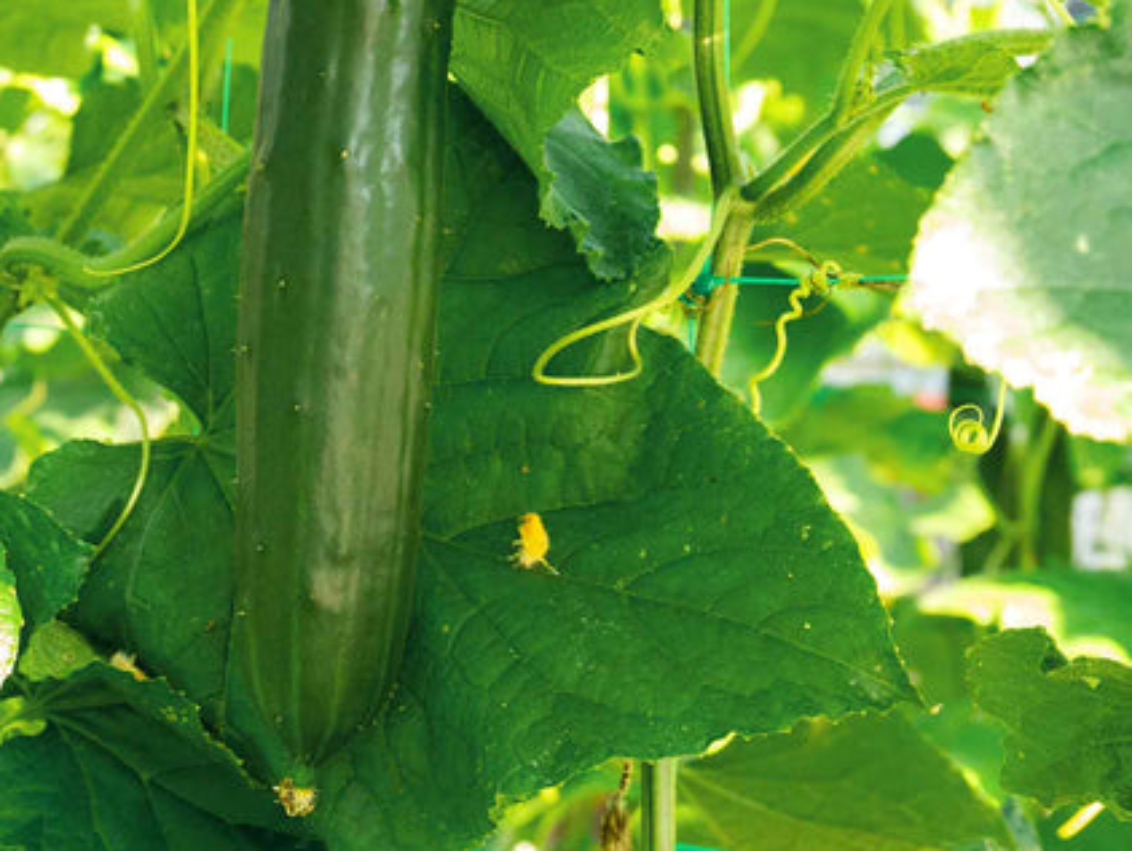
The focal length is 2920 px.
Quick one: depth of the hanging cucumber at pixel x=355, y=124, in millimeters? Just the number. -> 594
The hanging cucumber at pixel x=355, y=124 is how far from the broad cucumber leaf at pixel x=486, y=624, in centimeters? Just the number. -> 11.3
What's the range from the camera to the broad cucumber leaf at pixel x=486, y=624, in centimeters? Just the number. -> 62.0
